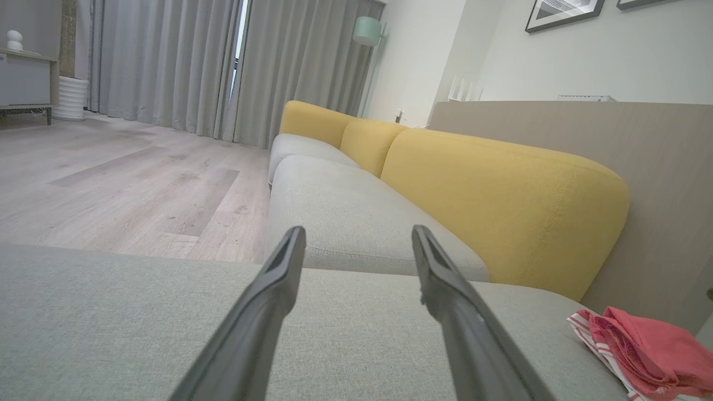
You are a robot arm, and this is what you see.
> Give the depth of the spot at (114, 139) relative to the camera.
Approximately 2.03 m.
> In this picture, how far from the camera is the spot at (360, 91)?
I'd say 3.46 m.
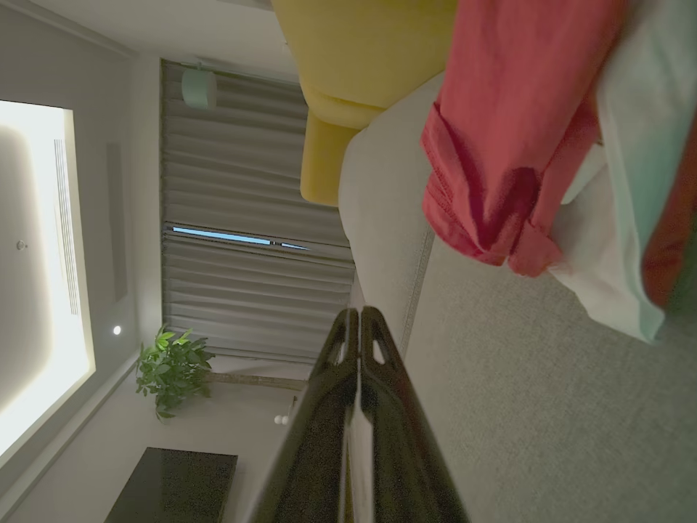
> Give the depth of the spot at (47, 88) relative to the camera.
Approximately 2.35 m.
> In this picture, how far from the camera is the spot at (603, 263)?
I'd say 0.13 m.
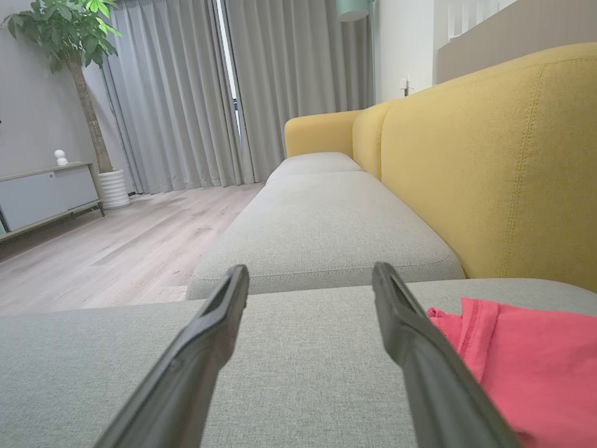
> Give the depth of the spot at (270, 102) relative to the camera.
Approximately 3.45 m.
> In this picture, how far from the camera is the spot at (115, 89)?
I'd say 3.50 m.
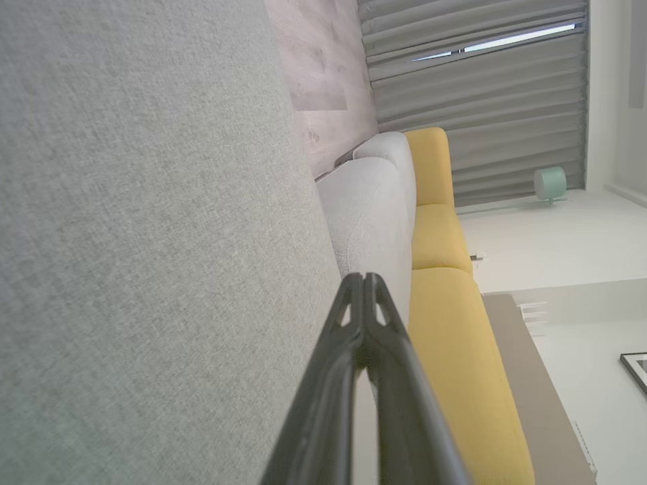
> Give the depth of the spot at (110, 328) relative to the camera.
Approximately 0.13 m.
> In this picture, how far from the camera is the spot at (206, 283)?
I'd say 0.18 m.
